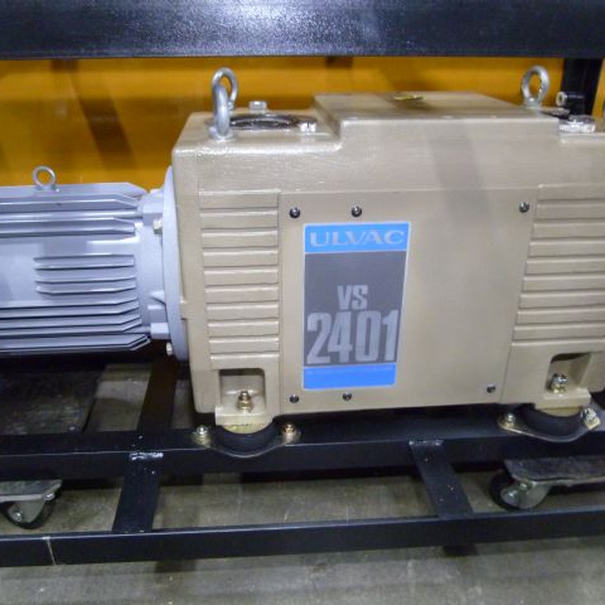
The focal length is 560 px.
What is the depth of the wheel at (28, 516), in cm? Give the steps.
Opposite edges: (2, 512), (53, 509)
True size ≈ 7.7 cm
Size in the image = √((53 − 2)² + (512 − 509)²) = 51 px
Depth = focal length × true size ÷ size in the image = 560 × 7.7 ÷ 51 = 84.5 cm
